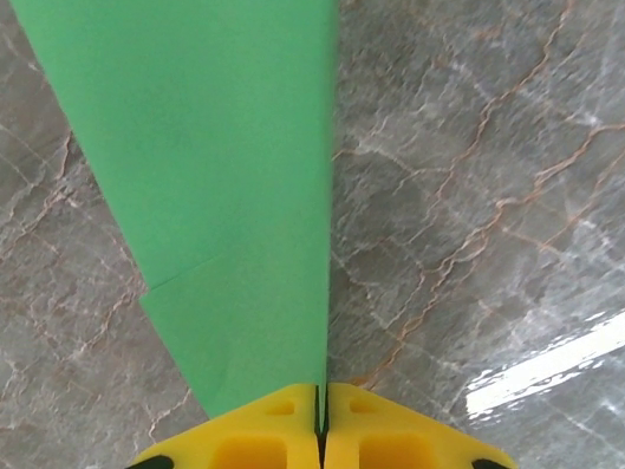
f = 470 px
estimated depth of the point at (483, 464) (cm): 6.2
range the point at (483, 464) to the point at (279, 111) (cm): 7.9
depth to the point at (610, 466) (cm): 10.4
